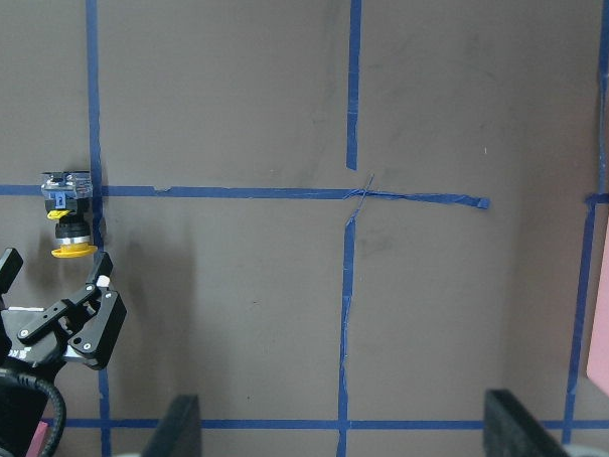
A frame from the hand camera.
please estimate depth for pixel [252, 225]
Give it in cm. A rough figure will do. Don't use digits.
forty-five centimetres

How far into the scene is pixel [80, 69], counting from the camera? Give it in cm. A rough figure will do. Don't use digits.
forty-three centimetres

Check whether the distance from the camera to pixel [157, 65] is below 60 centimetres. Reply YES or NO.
YES

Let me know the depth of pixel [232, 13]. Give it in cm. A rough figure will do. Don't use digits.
forty-three centimetres

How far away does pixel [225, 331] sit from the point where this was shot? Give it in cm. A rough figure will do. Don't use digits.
forty-six centimetres

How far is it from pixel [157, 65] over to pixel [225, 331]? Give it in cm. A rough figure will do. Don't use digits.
twenty-six centimetres

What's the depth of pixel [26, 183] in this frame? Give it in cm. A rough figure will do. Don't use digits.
forty-four centimetres

